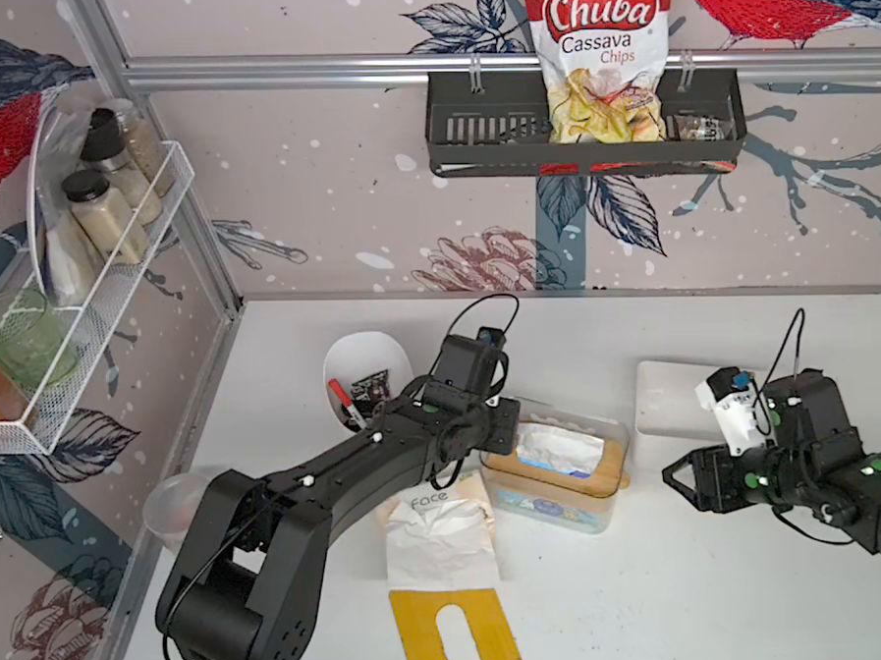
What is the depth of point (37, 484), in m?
0.82
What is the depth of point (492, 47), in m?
0.97
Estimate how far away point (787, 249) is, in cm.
123.5
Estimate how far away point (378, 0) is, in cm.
91.5
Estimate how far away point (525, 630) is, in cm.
87.5
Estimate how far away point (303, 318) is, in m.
1.23
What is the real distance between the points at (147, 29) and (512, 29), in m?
0.47
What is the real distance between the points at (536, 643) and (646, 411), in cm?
38.3
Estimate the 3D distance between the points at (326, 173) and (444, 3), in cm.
32.4
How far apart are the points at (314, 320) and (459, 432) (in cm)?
60.8
